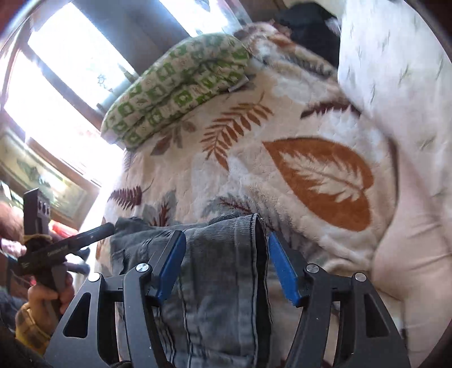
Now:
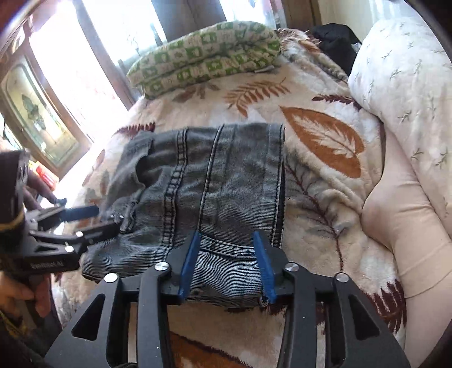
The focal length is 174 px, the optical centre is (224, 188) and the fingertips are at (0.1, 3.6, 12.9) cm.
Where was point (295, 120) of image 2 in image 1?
[284, 161]
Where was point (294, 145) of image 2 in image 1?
[285, 209]
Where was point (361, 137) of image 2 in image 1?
[368, 161]
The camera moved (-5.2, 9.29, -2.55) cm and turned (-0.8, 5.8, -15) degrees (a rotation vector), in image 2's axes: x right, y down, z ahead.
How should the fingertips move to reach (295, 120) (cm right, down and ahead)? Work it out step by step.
In image 1: (284, 161)
Lens distortion: too large to triangulate
Estimated depth ≈ 25.8 cm
Right of the camera ≈ 11.8 cm
Down from the camera ≈ -11.3 cm
From the fingertips = (right, down, depth) − fingertips = (11.8, -11.3, 25.8) − (0.1, 3.6, 12.9) = (11.7, -14.9, 12.9) cm
Between the fingers? no
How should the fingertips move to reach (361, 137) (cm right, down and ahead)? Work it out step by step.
In image 1: (368, 161)
Lens distortion: too large to triangulate
Estimated depth ≈ 20.8 cm
Right of the camera ≈ 22.3 cm
Down from the camera ≈ -8.3 cm
From the fingertips = (right, down, depth) − fingertips = (22.3, -8.3, 20.8) − (0.1, 3.6, 12.9) = (22.2, -11.9, 7.9) cm
Between the fingers? no
